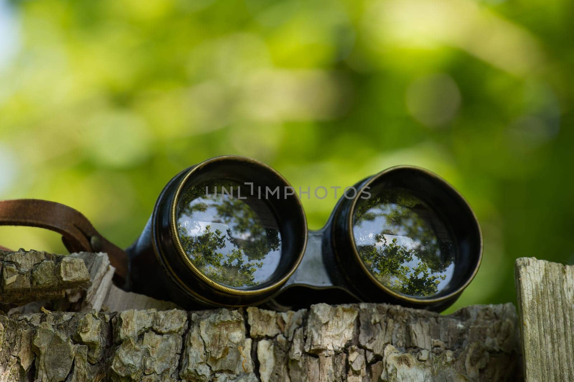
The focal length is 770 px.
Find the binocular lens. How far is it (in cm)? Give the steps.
Location: (404, 243)
Edges: (366, 199), (443, 289)
Size in the image = sqrt((443 - 366)^2 + (289 - 199)^2) = 118 px
Physical size ≈ 4.7 cm
Distance = focal length * physical size / size in the image = 770 * 4.7 / 118 = 30.7 cm
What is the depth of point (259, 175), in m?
0.29
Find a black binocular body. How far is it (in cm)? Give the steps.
Location: (294, 258)
Edges: (136, 241), (481, 241)
Size in the image = 481 - 136 = 345 px
Physical size ≈ 13.1 cm
Distance = focal length * physical size / size in the image = 770 * 13.1 / 345 = 29.2 cm
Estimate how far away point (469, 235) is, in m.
0.31
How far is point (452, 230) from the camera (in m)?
0.31
